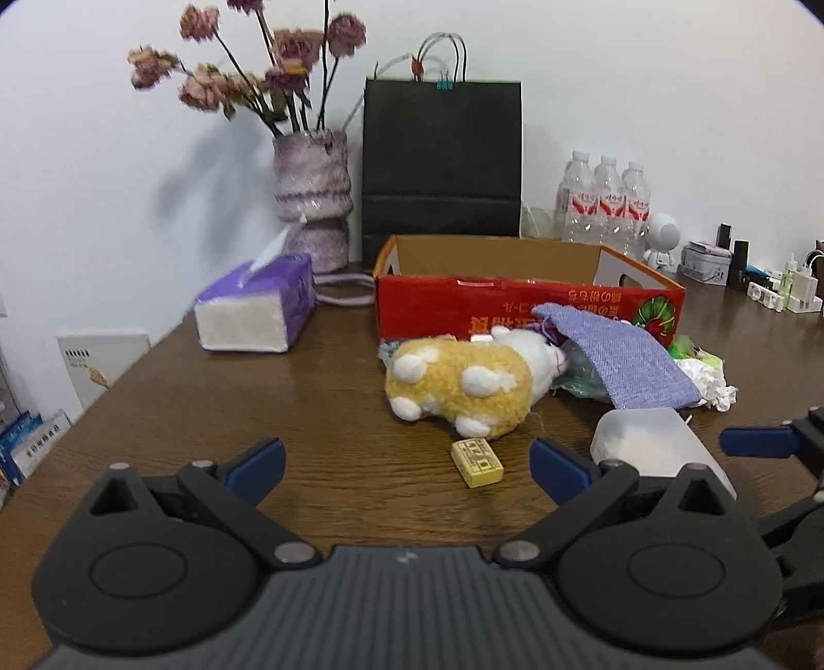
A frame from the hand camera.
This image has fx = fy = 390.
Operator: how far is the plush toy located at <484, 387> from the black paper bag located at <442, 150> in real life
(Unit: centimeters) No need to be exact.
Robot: 47 cm
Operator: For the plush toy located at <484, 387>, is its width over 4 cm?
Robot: Yep
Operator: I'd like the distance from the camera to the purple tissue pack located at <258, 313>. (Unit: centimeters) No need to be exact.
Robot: 35 cm
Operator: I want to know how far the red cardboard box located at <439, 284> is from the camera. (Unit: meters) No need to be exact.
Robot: 0.34 m
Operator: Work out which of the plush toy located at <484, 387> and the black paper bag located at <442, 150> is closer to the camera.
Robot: The plush toy
